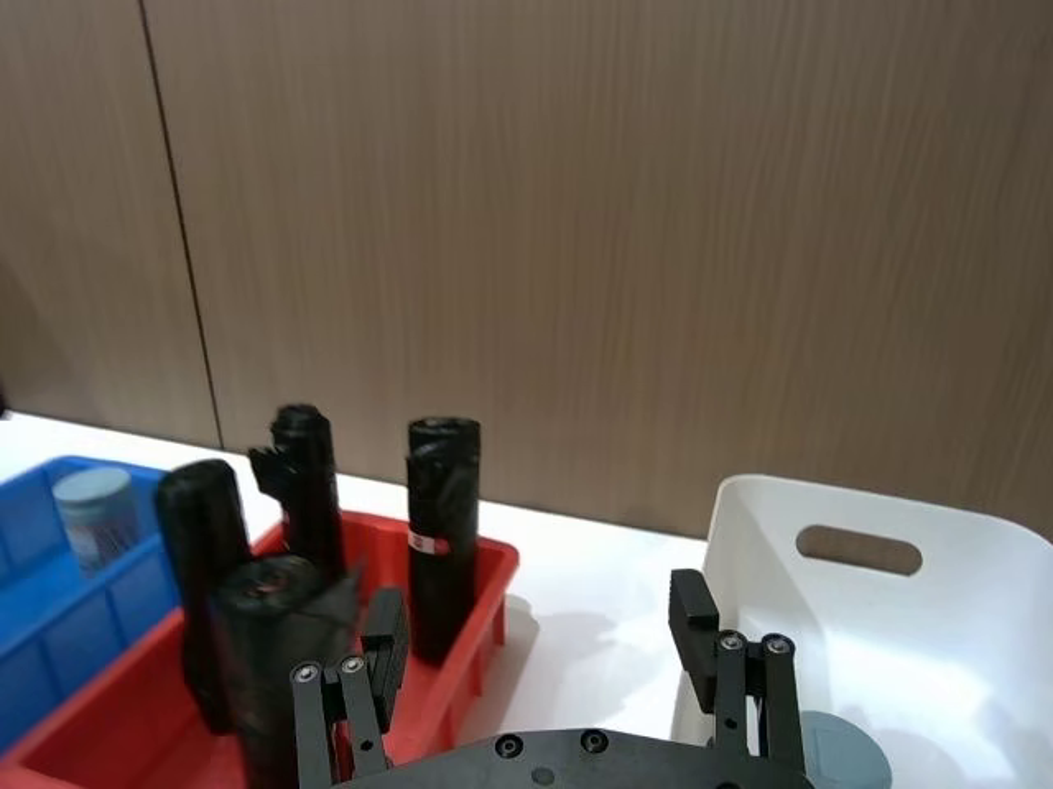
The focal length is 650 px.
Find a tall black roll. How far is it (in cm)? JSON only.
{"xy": [445, 442], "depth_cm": 38.9}
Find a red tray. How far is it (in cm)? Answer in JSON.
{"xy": [129, 732], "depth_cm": 34.2}
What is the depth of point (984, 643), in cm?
41.2
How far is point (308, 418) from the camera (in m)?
0.418
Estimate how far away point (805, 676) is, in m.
0.432
